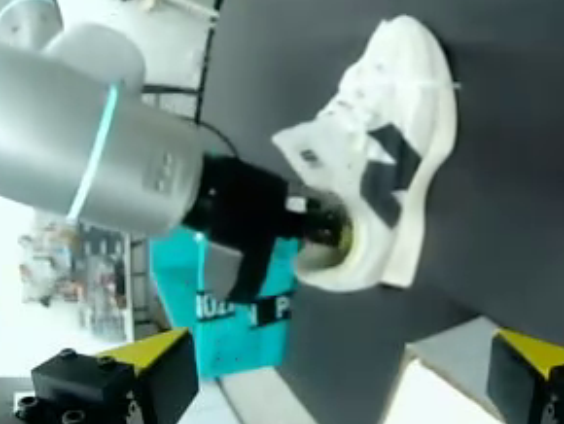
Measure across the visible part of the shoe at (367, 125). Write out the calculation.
Real size ≈ 28.4 cm
Endpoints: (319, 287), (401, 15)
Apparent size = √((401 − 319)² + (287 − 15)²) = 284 px
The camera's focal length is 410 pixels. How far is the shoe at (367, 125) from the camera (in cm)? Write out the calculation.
Depth = focal length × real size / apparent size = 410 × 28.4 / 284 = 41.0 cm
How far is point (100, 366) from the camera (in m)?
0.068
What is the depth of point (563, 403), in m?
0.064
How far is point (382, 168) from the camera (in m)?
0.381
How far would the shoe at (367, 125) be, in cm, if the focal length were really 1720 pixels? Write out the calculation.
Depth = focal length × real size / apparent size = 1720 × 28.4 / 284 = 172.0 cm
